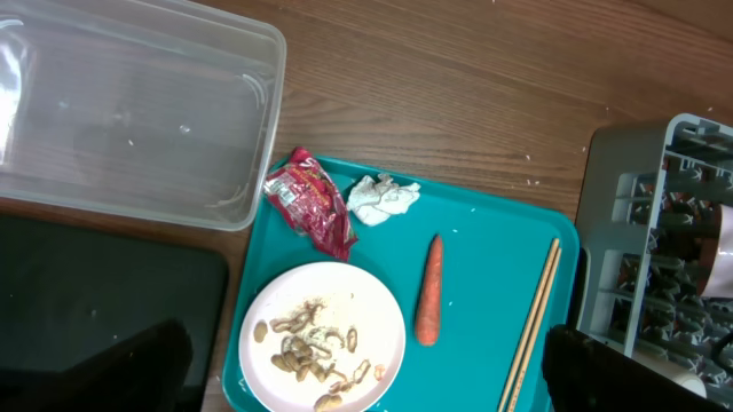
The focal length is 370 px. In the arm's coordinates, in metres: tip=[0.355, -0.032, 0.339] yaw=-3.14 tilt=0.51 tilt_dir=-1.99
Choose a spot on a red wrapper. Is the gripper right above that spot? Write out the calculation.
Red wrapper: at (301, 190)
Where the gripper would land: (299, 237)
Offset right in the image ≈ 0.001 m
Offset up in the image ≈ 0.052 m
Image right, in the arm's axes = (cos(yaw), sin(yaw)) = (cos(-3.14), sin(-3.14)) = (-1.000, -0.002)
Image up, in the arm's axes = (-sin(yaw), cos(yaw)) = (0.002, -1.000)
Move = offset right · image right + offset up · image up = 0.001 · (-1.000, -0.002) + 0.052 · (0.002, -1.000) = (-0.001, -0.052) m
New position = tip + move = (0.355, -0.032) + (-0.001, -0.052) = (0.354, -0.084) m
Length of the move = √((-0.001)² + (-0.052)²) = 0.052 m
Lined up (within 0.02 m)? 0.052 ≥ 0.02, so no
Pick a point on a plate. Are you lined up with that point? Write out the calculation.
Plate: at (335, 284)
Where the gripper would land: (299, 237)
Offset right in the image ≈ 0.040 m
Offset up in the image ≈ -0.054 m
Image right, in the arm's axes = (cos(yaw), sin(yaw)) = (cos(-3.14), sin(-3.14)) = (-1.000, -0.002)
Image up, in the arm's axes = (-sin(yaw), cos(yaw)) = (0.002, -1.000)
Move = offset right · image right + offset up · image up = 0.040 · (-1.000, -0.002) + (-0.054) · (0.002, -1.000) = (-0.040, 0.054) m
New position = tip + move = (0.355, -0.032) + (-0.040, 0.054) = (0.315, 0.022) m
Length of the move = √((-0.040)² + 0.054²) = 0.067 m
Lined up (within 0.02 m)? 0.067 ≥ 0.02, so no
